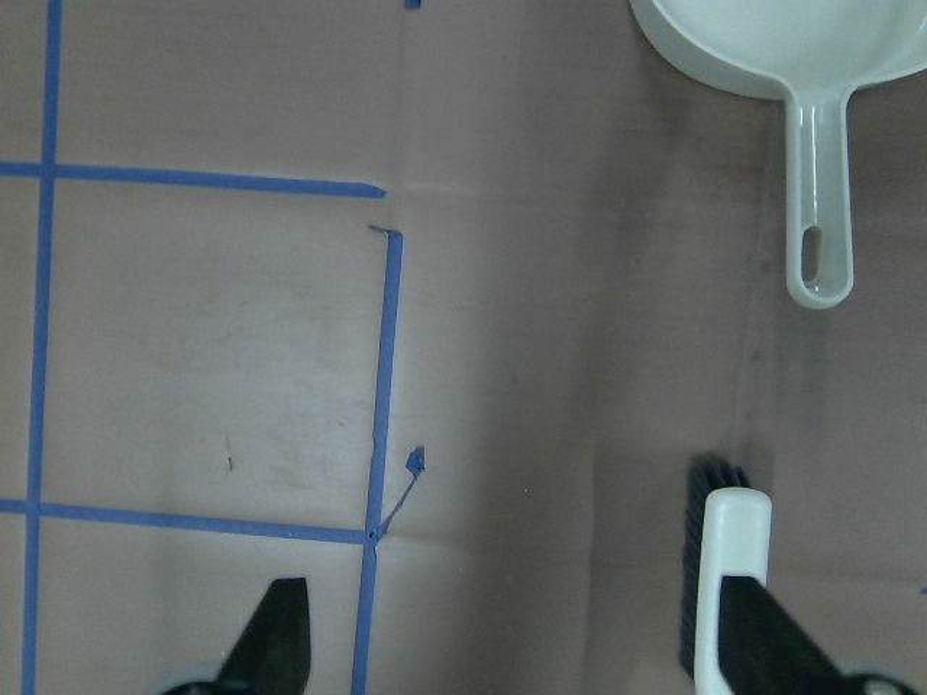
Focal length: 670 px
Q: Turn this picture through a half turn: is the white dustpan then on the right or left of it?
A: left
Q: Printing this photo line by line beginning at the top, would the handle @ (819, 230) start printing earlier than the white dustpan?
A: no
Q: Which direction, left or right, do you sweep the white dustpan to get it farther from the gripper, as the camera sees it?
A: right
